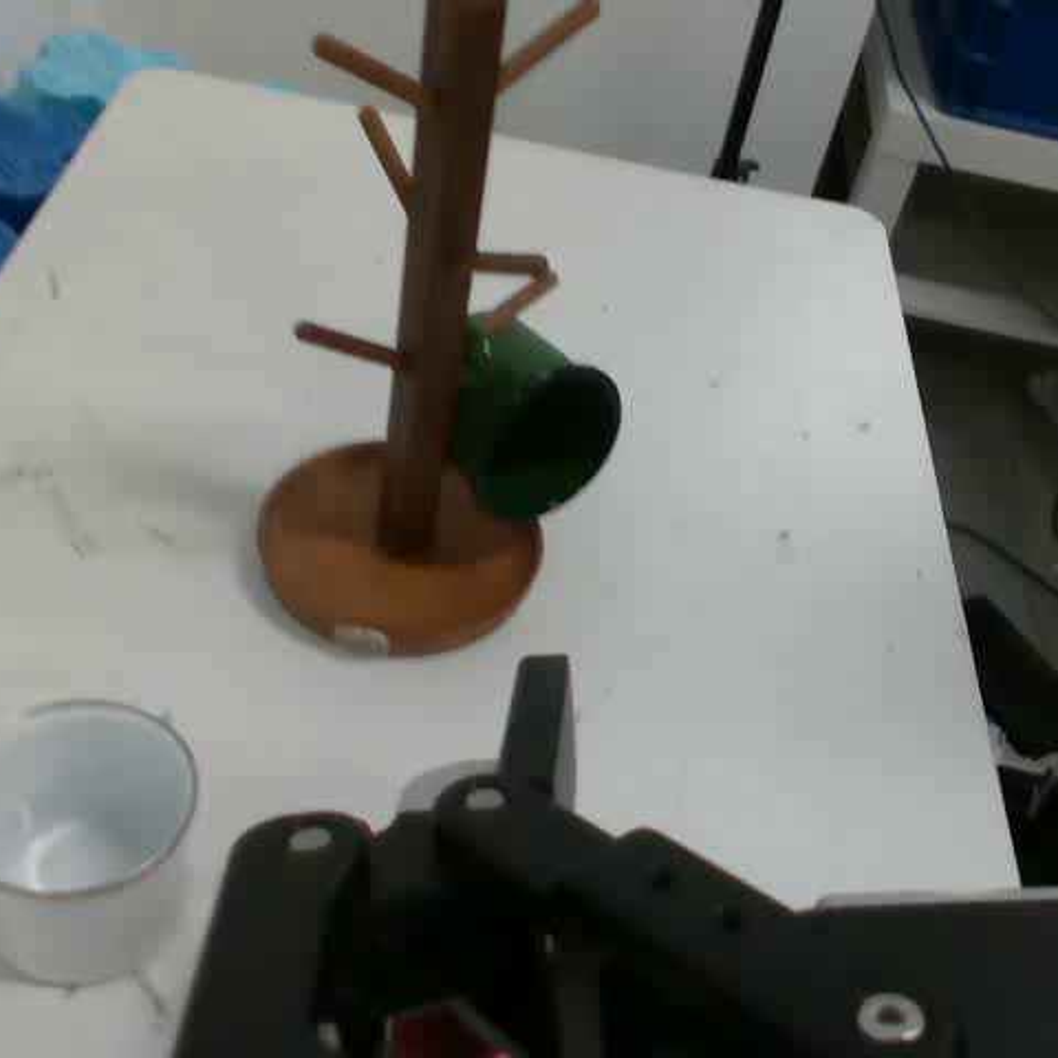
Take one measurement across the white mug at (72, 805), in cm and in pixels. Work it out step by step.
Real span ≈ 10.7 cm
Endpoints: (72, 702), (72, 984)
Span in pixels = 984 - 702 = 282 px
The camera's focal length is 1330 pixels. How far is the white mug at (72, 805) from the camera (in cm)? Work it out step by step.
Depth = focal length * real span / span in pixels = 1330 * 10.7 / 282 = 50.5 cm
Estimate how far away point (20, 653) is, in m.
0.622
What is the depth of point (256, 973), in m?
0.110
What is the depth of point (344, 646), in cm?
66.2
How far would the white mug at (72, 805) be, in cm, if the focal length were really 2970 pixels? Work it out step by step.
Depth = focal length * real span / span in pixels = 2970 * 10.7 / 282 = 112.7 cm
